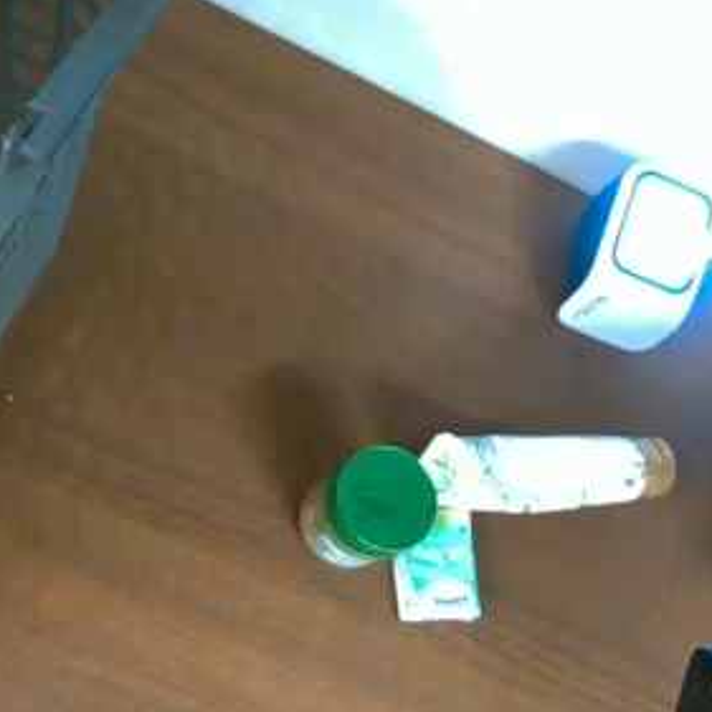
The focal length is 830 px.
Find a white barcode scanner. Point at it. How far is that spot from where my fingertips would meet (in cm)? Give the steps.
Where the fingertips would meet: pixel (272, 701), depth: about 9.5 cm
White barcode scanner: pixel (639, 259), depth: about 63.8 cm
Forward = object depth - fingertip depth = 63.8 - 9.5 = 54.3 cm
Right of the fingertips: about 28.0 cm
Down from the fingertips: about -15.1 cm
Distance = sqrt(forward^2 + right^2 + down^2) = sqrt(54.3^2 + 28.0^2 + (-15.1)^2) = 62.9 cm
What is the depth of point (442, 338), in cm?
64.8
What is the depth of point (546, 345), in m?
0.67
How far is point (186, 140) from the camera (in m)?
0.64
